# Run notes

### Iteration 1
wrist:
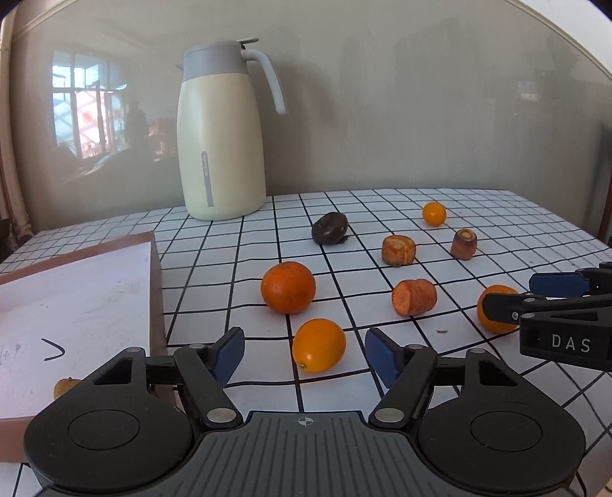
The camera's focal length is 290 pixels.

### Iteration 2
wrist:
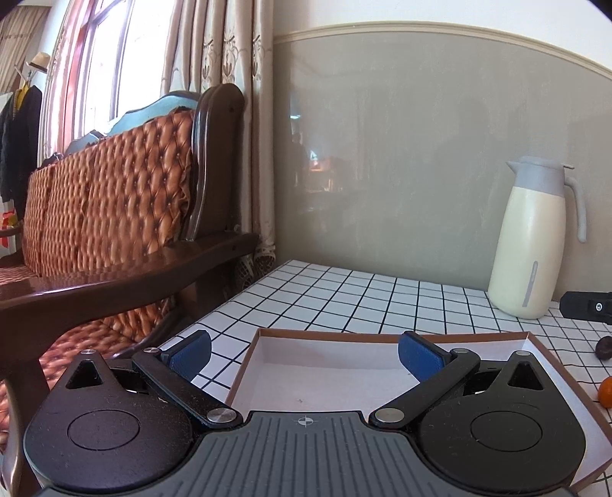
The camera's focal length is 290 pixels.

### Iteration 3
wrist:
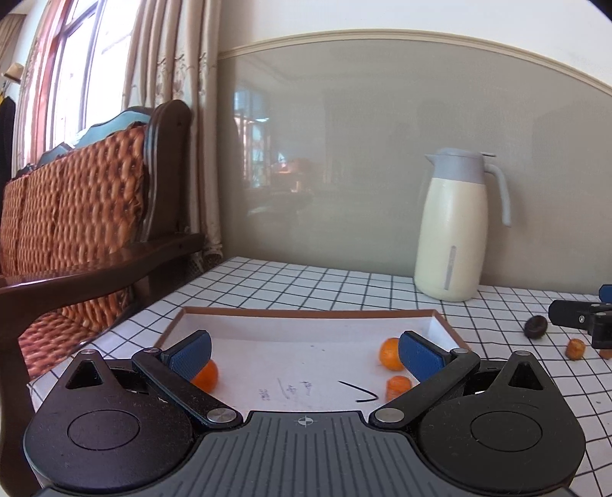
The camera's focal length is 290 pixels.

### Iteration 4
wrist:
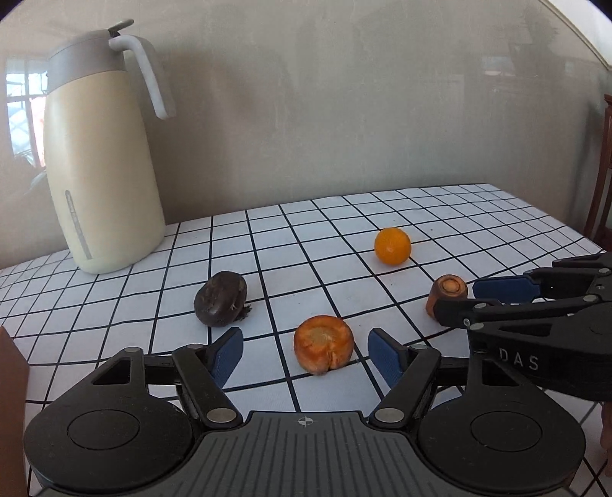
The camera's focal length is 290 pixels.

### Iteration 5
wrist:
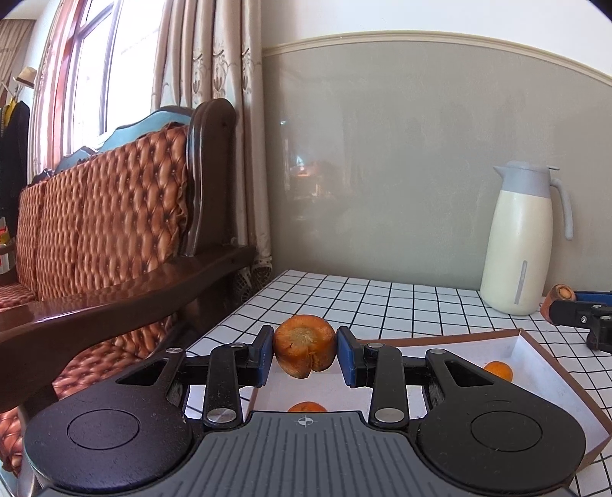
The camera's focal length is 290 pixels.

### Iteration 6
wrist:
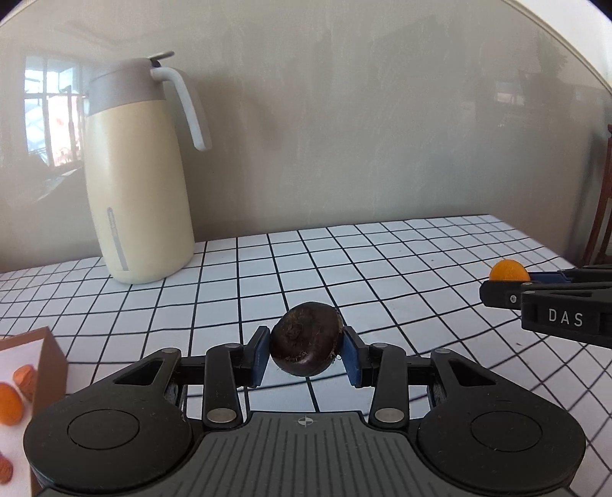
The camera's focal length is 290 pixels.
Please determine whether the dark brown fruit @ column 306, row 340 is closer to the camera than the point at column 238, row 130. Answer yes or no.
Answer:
Yes
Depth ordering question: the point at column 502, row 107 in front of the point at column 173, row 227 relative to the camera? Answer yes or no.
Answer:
No
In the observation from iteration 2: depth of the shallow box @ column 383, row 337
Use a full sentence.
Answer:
Measured from the camera, the shallow box @ column 383, row 337 is 28 cm away.
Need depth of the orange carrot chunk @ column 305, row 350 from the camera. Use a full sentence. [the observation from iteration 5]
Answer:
The orange carrot chunk @ column 305, row 350 sits 13 cm from the camera.
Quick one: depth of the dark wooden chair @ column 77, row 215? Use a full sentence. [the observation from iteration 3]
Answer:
The depth of the dark wooden chair @ column 77, row 215 is 61 cm.
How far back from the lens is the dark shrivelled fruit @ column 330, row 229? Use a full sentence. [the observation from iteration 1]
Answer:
Along the camera's viewing axis, the dark shrivelled fruit @ column 330, row 229 is 31 cm out.
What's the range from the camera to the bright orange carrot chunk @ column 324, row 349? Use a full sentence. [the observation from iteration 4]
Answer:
The bright orange carrot chunk @ column 324, row 349 sits 15 cm from the camera.
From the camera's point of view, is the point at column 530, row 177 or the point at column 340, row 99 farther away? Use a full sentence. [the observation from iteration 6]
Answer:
Measured from the camera, the farther of the point at column 340, row 99 and the point at column 530, row 177 is the point at column 530, row 177.
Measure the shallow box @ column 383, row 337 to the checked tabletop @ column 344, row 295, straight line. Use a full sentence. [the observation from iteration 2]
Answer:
A string stretched from the shallow box @ column 383, row 337 to the checked tabletop @ column 344, row 295 would measure 20 cm.
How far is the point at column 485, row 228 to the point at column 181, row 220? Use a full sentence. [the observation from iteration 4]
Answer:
A straight line from the point at column 485, row 228 to the point at column 181, row 220 would be 43 cm long.
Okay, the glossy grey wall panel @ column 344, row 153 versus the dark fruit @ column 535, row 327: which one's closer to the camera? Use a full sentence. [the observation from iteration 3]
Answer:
In the depth comparison of the glossy grey wall panel @ column 344, row 153 and the dark fruit @ column 535, row 327, the closer one is the dark fruit.
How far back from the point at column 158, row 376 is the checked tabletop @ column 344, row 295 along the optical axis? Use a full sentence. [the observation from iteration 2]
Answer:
The checked tabletop @ column 344, row 295 is more remote from the camera than the point at column 158, row 376 by 41 cm.
